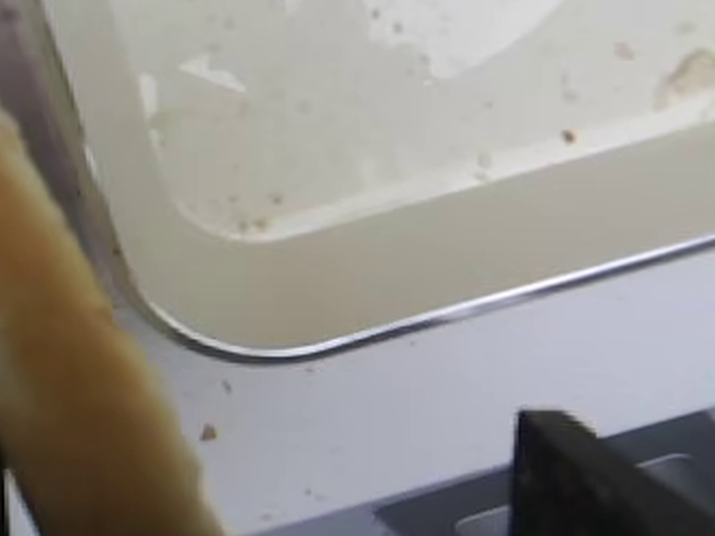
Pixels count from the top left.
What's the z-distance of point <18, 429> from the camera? about 3.7 inches
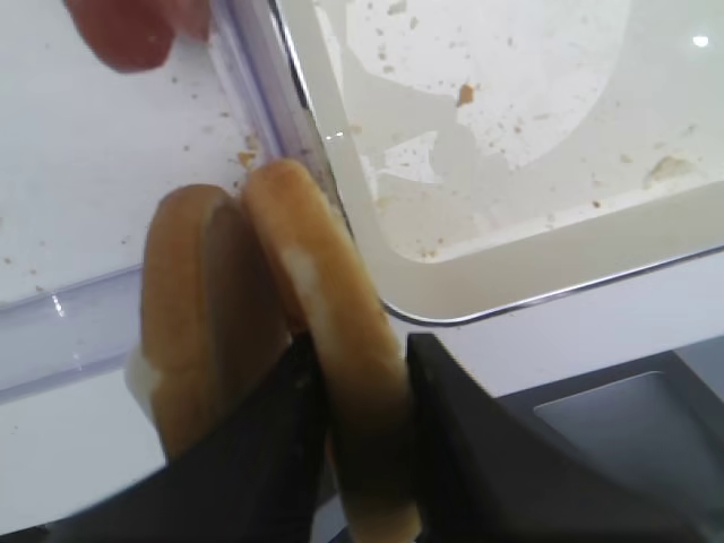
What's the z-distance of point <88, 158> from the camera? about 6.6 inches
